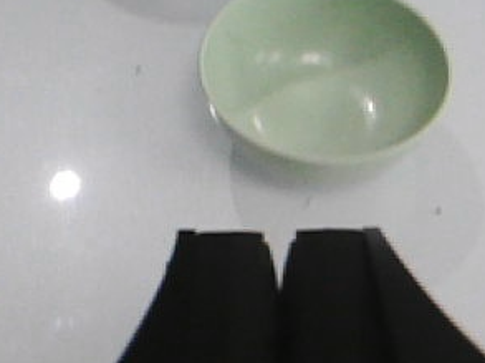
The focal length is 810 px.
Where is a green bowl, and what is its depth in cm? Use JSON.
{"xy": [323, 70], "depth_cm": 50.3}
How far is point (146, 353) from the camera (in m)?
0.087
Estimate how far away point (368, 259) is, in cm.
10.7
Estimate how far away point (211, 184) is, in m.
0.450
